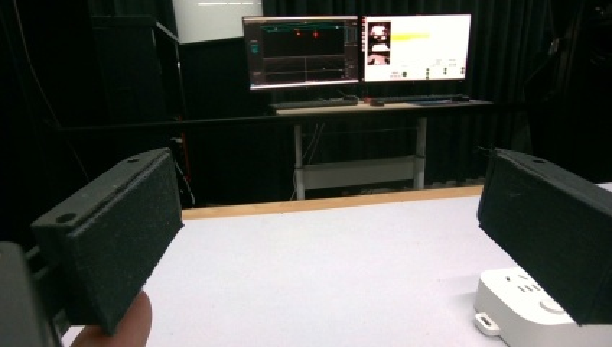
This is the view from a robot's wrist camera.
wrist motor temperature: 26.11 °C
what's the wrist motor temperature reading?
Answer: 26.11 °C
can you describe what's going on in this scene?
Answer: a gripper with two dark jaws is held over a pale tabletop, with a white plastic item near the right jaw. behind it there's a desk with two lit monitors in front of dark curtains, and a reddish-brown rounded thing, maybe a fingertip, shows at the lower left.
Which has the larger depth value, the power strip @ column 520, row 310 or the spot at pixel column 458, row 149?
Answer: spot at pixel column 458, row 149
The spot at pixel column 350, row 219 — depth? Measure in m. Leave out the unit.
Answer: 0.48
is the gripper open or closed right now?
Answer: it's open
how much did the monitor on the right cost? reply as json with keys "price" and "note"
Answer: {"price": null, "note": "can't tell the price from a photo"}
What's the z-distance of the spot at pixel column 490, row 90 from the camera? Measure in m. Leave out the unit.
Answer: 2.42
